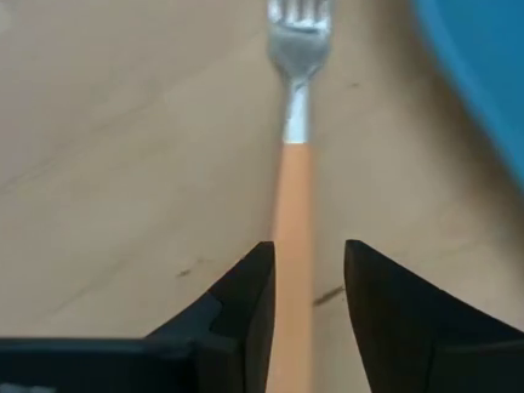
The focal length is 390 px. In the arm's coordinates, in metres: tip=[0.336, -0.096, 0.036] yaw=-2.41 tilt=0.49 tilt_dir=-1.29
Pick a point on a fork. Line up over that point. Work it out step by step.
Fork: pixel (301, 0)
Spot straight below the gripper: (270, 250)
Offset right in the image ≈ 0.011 m
Offset up in the image ≈ 0.098 m
Image right, in the arm's axes = (cos(yaw), sin(yaw)) = (cos(-2.41), sin(-2.41)) = (-0.744, -0.668)
Image up, in the arm's axes = (-sin(yaw), cos(yaw)) = (0.668, -0.744)
Move = offset right × image right + offset up × image up = 0.011 × (-0.744, -0.668) + 0.098 × (0.668, -0.744) = (0.057, -0.080) m
New position = tip + move = (0.336, -0.096) + (0.057, -0.080) = (0.393, -0.176) m
Length of the move = √(0.057² + (-0.080)²) = 0.098 m
Lined up already (within 0.02 m)? 0.098 ≥ 0.02, so no
